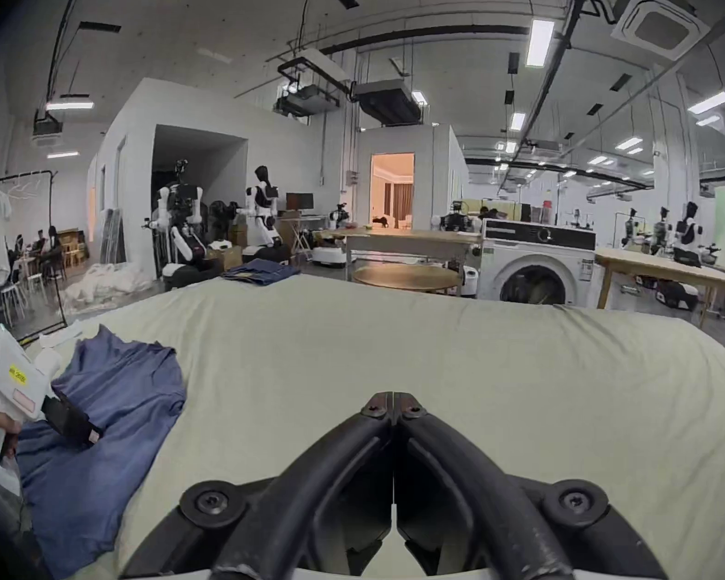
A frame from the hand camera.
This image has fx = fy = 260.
Quick one: depth of the spot at (279, 170)?
1: 507 centimeters
2: 311 centimeters
1
How far off is the spot at (240, 133) from whoever took this picture?
1: 725 centimeters
2: 401 centimeters
3: 1313 centimeters
2
Q: distance between the spot at (438, 255) and the spot at (279, 170)?
1: 2886 centimeters
2: 1594 centimeters
3: 880 centimeters
4: 486 centimeters
4
